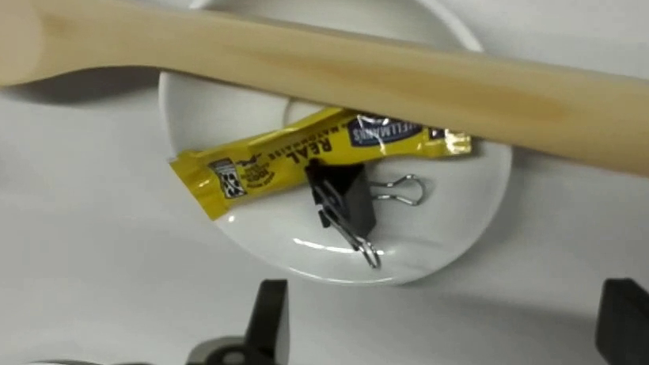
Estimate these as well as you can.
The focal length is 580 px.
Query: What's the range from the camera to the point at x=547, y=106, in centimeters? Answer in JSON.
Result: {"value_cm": 15.5}
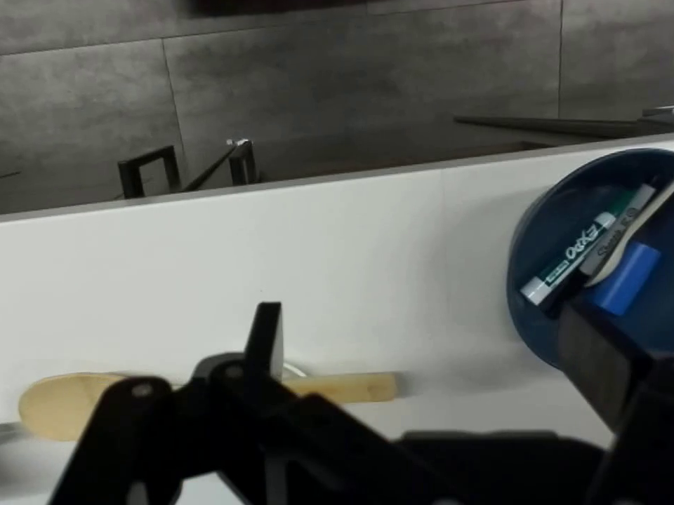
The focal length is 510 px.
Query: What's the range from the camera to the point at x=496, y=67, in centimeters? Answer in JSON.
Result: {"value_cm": 128.5}
